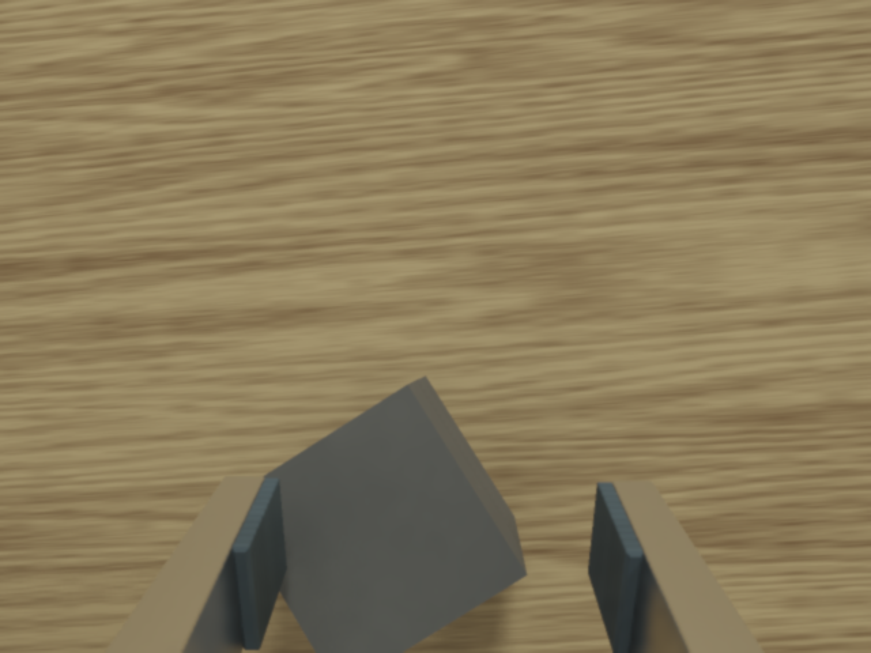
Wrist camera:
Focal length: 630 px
Left or right of the claw is the point at <112, 461>?
(1) right (2) left

2

Left or right of the claw is the point at <633, 14>?
(1) right (2) left

1

Left or right of the claw is the point at <116, 584>?
(1) left (2) right

1

camera image wise should i go up or down to be aiming at the point at <116, 584>
(1) down (2) up

1

Does the direction the gripper faces take it within 2cm of the block at <392, 528>?
(1) No (2) Yes

2

What forward distance along the gripper's axis separates the fingertips from the point at <116, 584>? Give it in centimeters.

3.3cm.

What advance is still needed to bring the fingertips level with the point at <633, 14>?
(1) 26.2cm (2) 14.0cm (3) 7.4cm

3

How far ahead of the fingertips, along the approach axis, is the point at <112, 461>?
(1) 2.6cm (2) 4.3cm

2

